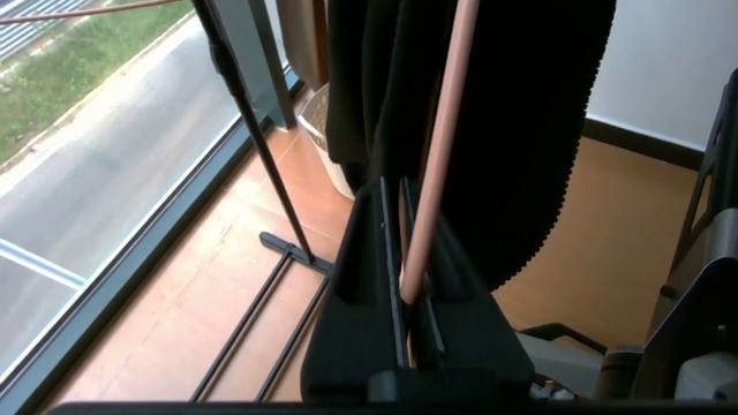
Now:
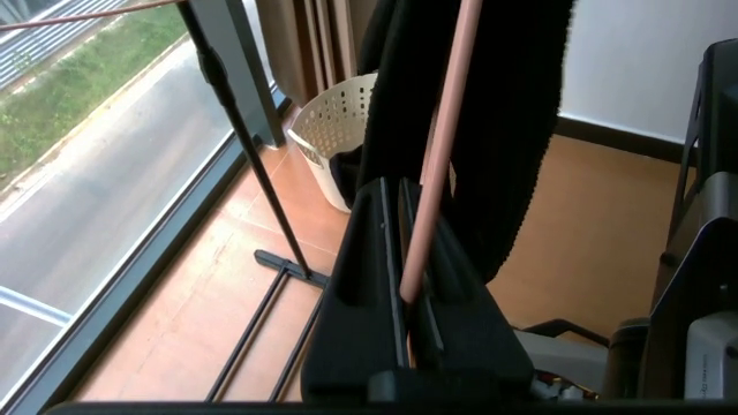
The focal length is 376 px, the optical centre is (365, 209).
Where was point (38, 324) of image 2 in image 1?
[52, 285]
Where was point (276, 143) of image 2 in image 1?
[286, 125]
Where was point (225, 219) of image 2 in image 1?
[233, 199]
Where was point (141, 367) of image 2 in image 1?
[146, 337]
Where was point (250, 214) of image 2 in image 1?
[258, 196]
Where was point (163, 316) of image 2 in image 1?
[168, 290]
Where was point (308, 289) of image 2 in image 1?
[311, 274]
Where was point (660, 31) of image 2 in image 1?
[693, 33]
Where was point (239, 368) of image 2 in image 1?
[239, 347]
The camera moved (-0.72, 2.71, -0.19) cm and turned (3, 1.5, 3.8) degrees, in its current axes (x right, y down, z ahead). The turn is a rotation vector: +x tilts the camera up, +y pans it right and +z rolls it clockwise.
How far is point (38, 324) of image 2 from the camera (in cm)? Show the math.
Same point in image 1: (52, 285)
Lens distortion: small
Corrected for the turn = (52, 285) rotated by (-3, -1.5, -3.8) degrees = (37, 329)
Parallax in y = 329 - 324 = 5 px, too small to triangulate
Depth by eye: about 106.1 cm
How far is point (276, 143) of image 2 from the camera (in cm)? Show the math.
Same point in image 1: (286, 125)
Lens distortion: small
Corrected for the turn = (286, 125) rotated by (-3, -1.5, -3.8) degrees = (272, 151)
Parallax in y = 151 - 143 = 8 px, too small to triangulate
Depth by eye: about 150.0 cm
